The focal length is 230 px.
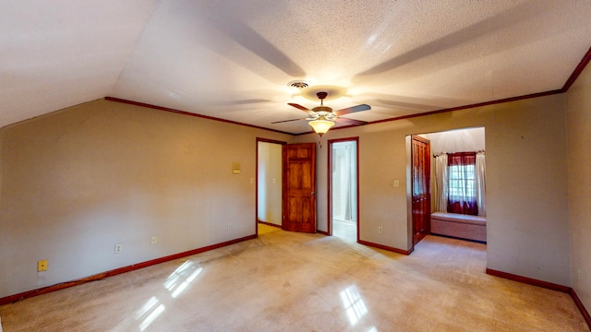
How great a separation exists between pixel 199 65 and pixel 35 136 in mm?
2201

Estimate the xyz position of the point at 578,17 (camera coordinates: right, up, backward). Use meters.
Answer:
(1.82, 0.95, -1.49)

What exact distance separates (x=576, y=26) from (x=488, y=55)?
477 millimetres

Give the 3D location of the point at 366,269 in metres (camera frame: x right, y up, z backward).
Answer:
(1.02, -1.50, -3.36)

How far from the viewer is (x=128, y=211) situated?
10.8 feet

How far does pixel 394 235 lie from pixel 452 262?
0.90 meters

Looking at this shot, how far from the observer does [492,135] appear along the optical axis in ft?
10.6

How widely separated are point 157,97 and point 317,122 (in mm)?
2189

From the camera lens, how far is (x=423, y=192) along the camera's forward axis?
4.99 meters

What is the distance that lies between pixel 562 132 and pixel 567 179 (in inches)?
22.2

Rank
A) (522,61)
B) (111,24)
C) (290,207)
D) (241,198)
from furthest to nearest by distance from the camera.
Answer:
1. (290,207)
2. (241,198)
3. (522,61)
4. (111,24)

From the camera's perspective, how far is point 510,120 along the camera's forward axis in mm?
3117

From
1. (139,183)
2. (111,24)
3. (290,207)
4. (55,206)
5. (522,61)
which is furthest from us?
(290,207)

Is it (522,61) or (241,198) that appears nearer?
(522,61)

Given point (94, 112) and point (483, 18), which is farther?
point (94, 112)

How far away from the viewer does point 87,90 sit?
256 centimetres

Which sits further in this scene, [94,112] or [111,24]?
[94,112]

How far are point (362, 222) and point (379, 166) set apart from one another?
1.17m

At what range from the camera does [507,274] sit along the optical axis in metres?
3.09

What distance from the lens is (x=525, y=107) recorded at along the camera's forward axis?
119 inches

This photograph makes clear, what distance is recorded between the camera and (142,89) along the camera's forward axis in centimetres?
283

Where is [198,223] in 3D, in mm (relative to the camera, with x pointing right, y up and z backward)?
(-1694, -1003, -4035)

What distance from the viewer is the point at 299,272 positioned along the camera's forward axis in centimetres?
325
